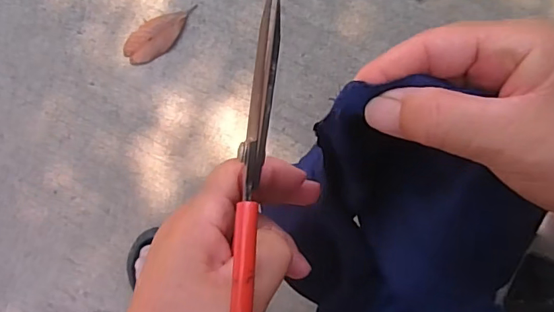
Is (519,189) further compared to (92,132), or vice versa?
(92,132)

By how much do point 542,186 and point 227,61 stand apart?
0.59 m

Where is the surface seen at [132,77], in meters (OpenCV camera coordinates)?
(-0.236, -0.128, 0.749)

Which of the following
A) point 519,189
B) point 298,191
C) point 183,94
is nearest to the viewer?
point 519,189

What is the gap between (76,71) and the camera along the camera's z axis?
761 mm

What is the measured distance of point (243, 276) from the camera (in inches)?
8.24

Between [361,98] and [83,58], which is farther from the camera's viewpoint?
[83,58]

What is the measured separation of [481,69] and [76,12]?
0.72m

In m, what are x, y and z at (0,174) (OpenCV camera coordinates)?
(-0.458, 0.030, 0.755)

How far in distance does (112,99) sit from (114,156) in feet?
0.30

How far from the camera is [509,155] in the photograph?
194 millimetres

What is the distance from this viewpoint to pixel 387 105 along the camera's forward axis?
21.5cm

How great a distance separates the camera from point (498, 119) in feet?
0.63

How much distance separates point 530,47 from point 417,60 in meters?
0.04

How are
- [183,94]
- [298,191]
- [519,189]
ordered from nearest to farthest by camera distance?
[519,189]
[298,191]
[183,94]

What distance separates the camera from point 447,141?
20.1cm

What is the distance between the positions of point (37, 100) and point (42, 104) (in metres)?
0.01

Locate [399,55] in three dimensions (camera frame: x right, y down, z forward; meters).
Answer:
(0.053, -0.044, 0.213)

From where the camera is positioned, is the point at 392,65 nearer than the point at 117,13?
Yes

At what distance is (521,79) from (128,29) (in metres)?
0.67

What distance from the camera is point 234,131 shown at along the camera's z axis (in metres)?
0.75

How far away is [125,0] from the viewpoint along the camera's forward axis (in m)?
0.75

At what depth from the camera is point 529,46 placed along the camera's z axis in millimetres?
197
